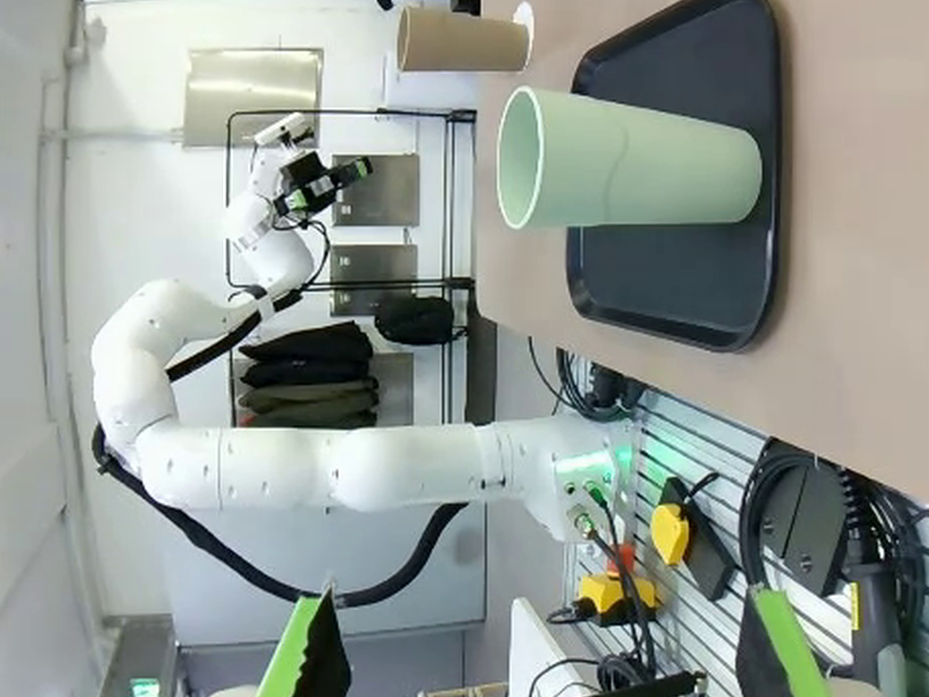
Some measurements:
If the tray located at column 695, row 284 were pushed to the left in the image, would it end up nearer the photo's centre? yes
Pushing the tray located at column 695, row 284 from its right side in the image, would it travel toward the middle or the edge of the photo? the middle
